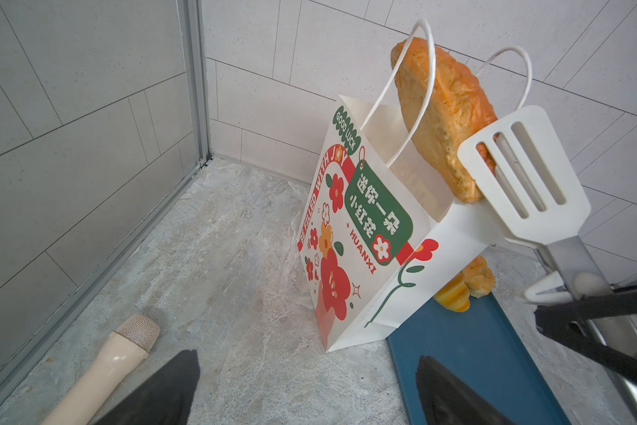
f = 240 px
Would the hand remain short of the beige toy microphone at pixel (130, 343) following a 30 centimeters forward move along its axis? Nope.
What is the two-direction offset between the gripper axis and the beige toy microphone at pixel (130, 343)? 21.3 centimeters to the left, 15.9 centimeters down.
